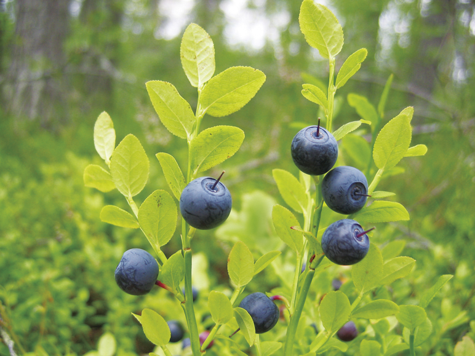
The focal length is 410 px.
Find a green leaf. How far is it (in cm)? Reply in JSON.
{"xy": [230, 90], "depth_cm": 7.3}
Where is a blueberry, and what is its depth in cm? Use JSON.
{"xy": [205, 203], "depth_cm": 6.7}
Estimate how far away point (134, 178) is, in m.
0.08
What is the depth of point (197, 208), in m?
0.07
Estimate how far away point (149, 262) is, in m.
0.07
